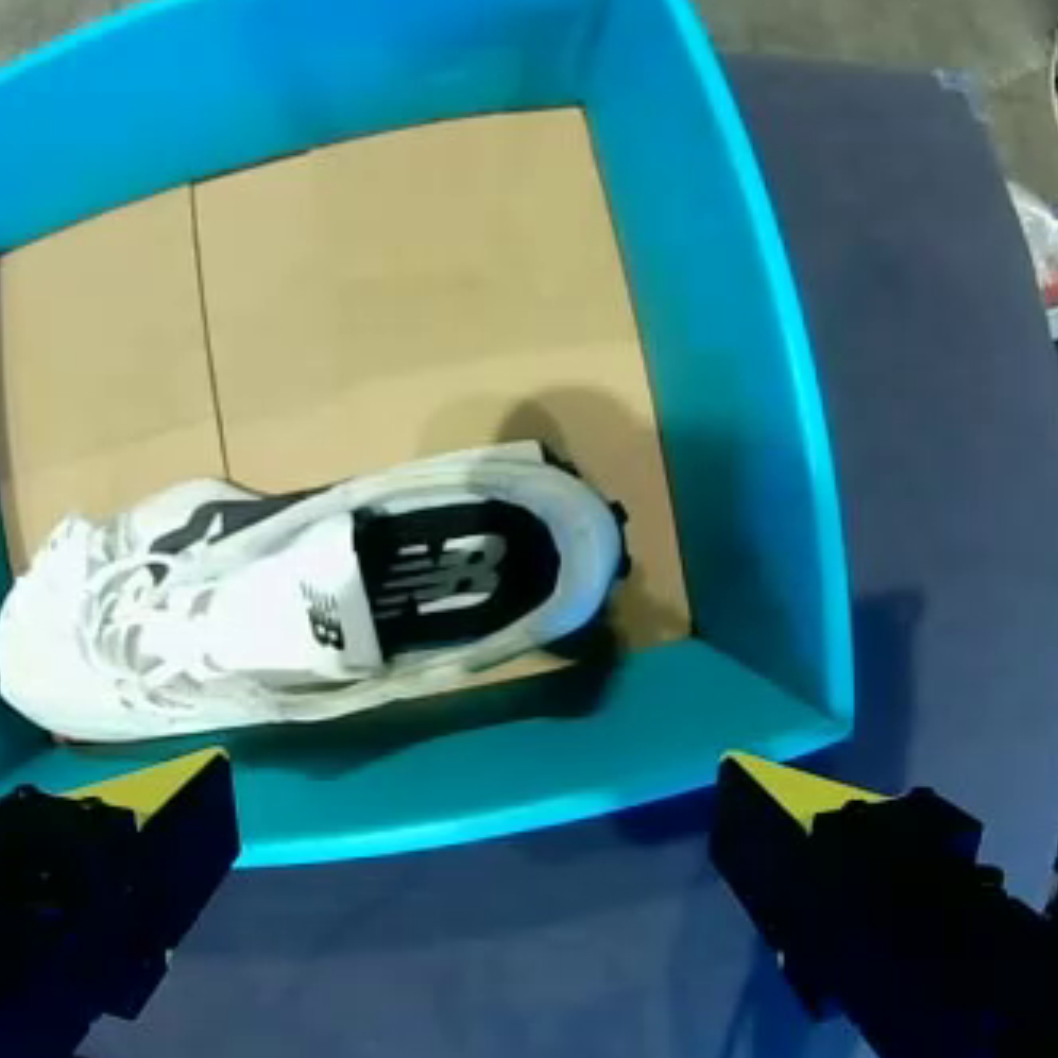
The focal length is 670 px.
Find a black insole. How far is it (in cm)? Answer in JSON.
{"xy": [450, 572], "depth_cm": 27.2}
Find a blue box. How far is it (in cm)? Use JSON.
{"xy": [253, 68], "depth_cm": 22.5}
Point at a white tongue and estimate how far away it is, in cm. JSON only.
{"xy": [288, 619], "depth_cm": 22.2}
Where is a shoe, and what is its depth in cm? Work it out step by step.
Position in the image: (211, 610)
Edges: (293, 496), (320, 717)
Size in pixels = √((320 - 293)² + (717 - 496)²) = 223 px
Actual size ≈ 8.0 cm
Depth = focal length × actual size / size in pixels = 670 × 8.0 / 223 = 24.0 cm
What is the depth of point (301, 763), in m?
0.252
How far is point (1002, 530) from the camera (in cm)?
33.0
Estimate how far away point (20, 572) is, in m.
0.309
